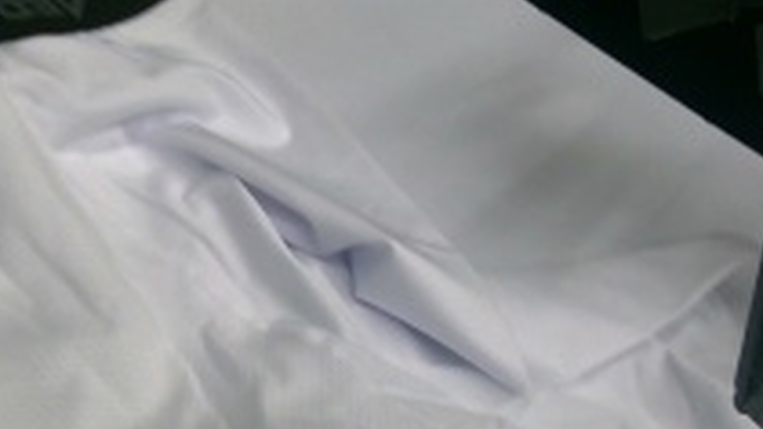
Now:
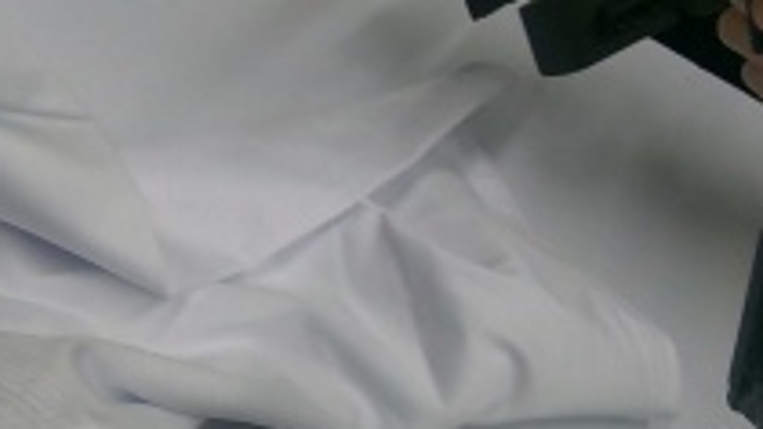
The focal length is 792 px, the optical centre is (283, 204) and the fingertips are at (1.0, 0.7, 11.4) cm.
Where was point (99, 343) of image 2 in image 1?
[506, 421]
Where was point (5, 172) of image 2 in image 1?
[424, 287]
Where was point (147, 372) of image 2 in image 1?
out of view
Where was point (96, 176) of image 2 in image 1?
[473, 296]
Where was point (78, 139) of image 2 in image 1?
[456, 266]
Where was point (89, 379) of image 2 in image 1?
out of view
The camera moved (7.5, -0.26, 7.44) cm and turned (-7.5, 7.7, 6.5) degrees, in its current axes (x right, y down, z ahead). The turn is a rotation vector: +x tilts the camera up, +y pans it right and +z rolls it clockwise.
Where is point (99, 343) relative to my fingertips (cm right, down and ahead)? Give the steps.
Match in image 1: (506, 421)
Lens distortion: small
Without the rotation = (506, 421) rotated by (7.5, -7.7, -6.5) degrees = (407, 289)
Disparity in x = 407 − 99 = 308 px
Pixels from centre = 407 − 283 = 124 px
Depth = (focal length × move right − pixels from centre × move ahead) ÷ disparity = (792 × 7.5 − 124 × 7.44) ÷ 308 = (5940 − 922.56) ÷ 308 = 5017.44 ÷ 308 = 16.3 cm
Right of the camera = (x − centre x) × depth ÷ focal length = (99 − 283) × 16.3 ÷ 792 = -3.8 cm
Down from the camera = (y − centre y) × depth ÷ focal length = (343 − 204) × 16.3 ÷ 792 = 2.9 cm
From the fingertips = (right, down, depth) − fingertips = (-3.8, 2.9, 16.3) − (1.0, 0.7, 11.4) = (-4.8, 2.2, 4.9) cm
Between the fingers? no
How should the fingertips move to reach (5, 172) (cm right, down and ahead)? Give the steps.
Match in image 1: (424, 287)
Lens distortion: small
Without the rotation = (424, 287) rotated by (7.5, -7.7, -6.5) degrees = (318, 172)
Disparity in x = 318 − 5 = 313 px
Pixels from centre = 318 − 283 = 35 px
Depth = (focal length × move right − pixels from centre × move ahead) ÷ disparity = (792 × 7.5 − 35 × 7.44) ÷ 313 = (5940 − 260.4) ÷ 313 = 5679.6 ÷ 313 = 18.1 cm
Right of the camera = (x − centre x) × depth ÷ focal length = (5 − 283) × 18.1 ÷ 792 = -6.4 cm
Down from the camera = (y − centre y) × depth ÷ focal length = (172 − 204) × 18.1 ÷ 792 = -0.7 cm
From the fingertips = (right, down, depth) − fingertips = (-6.4, -0.7, 18.1) − (1.0, 0.7, 11.4) = (-7.4, -1.4, 6.7) cm
Between the fingers? no
